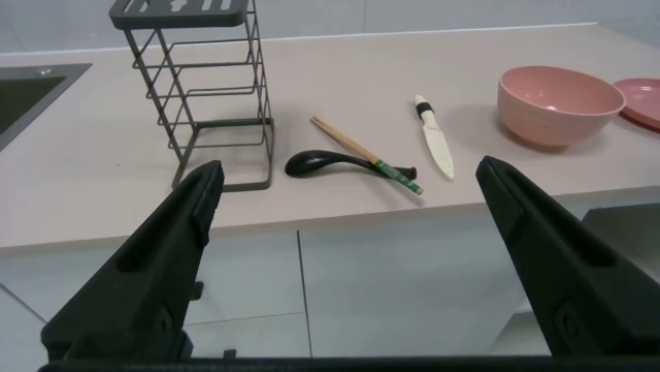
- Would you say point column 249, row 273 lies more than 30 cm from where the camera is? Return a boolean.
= true
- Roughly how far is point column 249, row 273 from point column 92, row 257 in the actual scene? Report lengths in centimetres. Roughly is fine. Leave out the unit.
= 18
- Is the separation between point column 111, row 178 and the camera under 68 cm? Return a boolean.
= true
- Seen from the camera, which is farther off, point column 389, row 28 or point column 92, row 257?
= point column 389, row 28
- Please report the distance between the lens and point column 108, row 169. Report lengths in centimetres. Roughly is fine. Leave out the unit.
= 44
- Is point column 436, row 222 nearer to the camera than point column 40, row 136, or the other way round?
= point column 436, row 222
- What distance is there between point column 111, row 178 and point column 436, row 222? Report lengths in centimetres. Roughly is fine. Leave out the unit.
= 42
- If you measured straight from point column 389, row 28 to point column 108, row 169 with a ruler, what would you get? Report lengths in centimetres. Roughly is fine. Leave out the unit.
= 69
